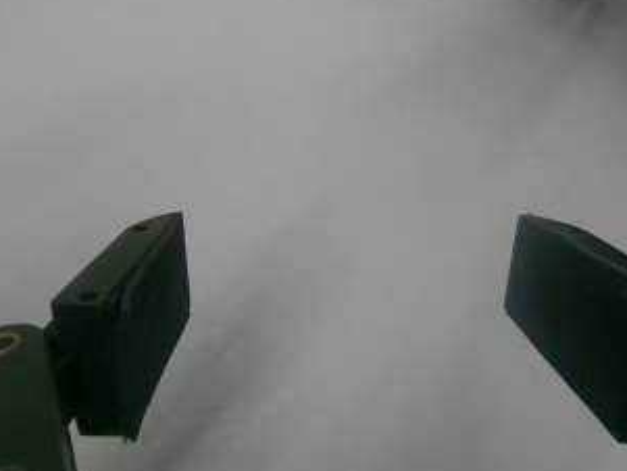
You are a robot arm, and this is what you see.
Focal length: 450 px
Query: Does the point at x=242, y=271 appear closer to the camera than the point at x=103, y=346 in this picture?
Result: No.
Query: Does the point at x=103, y=392 appear closer to the camera than the point at x=561, y=82 in this picture?
Result: Yes.
Query: Where along the depth axis is the point at x=265, y=188, counting from the camera? Tell me briefly.
Result: The depth is 0.176 meters.
Query: I want to know how far the point at x=371, y=296 is from the camera. Tell me briefly.
Result: I'd say 0.167 meters.
Query: camera to the point at x=232, y=182 distance pls
Tell me briefly.
Result: Close to 0.173 meters.
